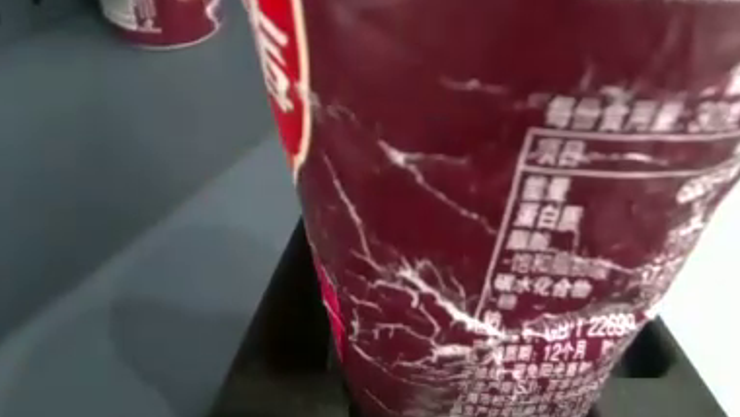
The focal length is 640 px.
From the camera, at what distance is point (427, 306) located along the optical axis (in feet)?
0.20

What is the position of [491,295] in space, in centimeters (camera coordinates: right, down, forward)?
(1.1, 0.8, 5.9)

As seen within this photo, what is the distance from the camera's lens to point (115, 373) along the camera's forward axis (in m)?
0.23

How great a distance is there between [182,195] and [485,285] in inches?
9.78

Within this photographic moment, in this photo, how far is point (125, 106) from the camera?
0.32 metres

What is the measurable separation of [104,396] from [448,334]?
0.19m

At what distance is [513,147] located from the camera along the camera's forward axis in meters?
0.05

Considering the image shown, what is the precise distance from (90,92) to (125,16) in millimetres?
46

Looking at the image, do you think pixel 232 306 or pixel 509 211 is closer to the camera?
pixel 509 211

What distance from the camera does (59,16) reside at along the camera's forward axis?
357mm

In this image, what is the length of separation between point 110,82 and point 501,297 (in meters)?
0.32

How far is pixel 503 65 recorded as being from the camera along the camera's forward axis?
0.139ft

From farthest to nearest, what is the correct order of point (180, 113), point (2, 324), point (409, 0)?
1. point (180, 113)
2. point (2, 324)
3. point (409, 0)

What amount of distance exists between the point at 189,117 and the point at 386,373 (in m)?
0.27

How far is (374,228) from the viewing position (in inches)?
2.26

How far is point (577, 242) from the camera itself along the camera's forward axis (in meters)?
0.05

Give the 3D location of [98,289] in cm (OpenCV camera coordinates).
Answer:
(-10.5, 3.1, 25.0)

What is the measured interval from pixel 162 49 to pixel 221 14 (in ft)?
0.14

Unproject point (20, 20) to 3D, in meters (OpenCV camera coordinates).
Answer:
(-0.184, -0.099, 0.340)

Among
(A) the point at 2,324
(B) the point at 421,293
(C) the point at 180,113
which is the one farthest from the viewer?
(C) the point at 180,113

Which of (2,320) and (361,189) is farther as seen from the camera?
(2,320)

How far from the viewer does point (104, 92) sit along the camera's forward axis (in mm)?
326

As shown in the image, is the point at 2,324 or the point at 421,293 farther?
the point at 2,324
